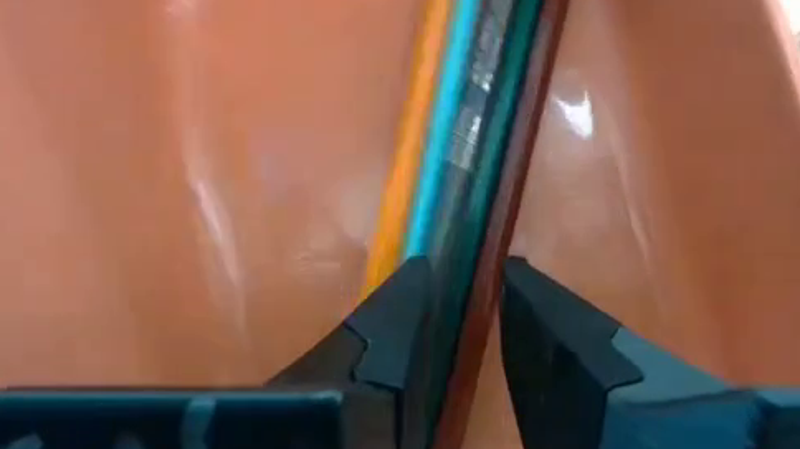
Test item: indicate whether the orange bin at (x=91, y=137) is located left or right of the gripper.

left

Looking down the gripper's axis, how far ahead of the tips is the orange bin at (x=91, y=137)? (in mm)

approximately 28 millimetres

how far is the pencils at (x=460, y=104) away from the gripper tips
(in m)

approximately 0.042 metres

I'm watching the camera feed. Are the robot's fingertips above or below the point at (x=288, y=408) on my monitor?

above

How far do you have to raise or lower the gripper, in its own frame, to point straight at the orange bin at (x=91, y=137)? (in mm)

up 24 millimetres

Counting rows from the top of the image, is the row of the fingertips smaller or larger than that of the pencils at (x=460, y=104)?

larger

